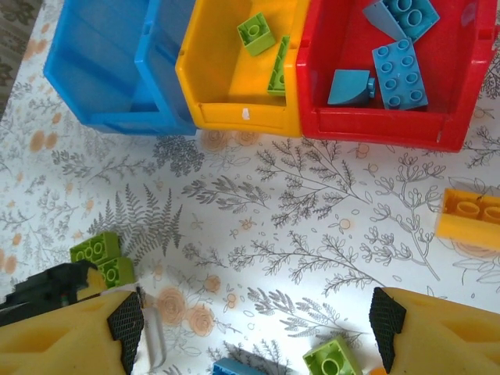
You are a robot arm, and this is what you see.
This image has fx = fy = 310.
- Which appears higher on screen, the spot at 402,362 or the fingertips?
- the fingertips
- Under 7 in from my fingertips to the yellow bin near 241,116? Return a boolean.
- false
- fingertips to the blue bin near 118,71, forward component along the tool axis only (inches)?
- about 13.8 in
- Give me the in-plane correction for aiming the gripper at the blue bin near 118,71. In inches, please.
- 6.8 in left, 1.6 in up
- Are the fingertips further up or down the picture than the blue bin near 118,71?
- down
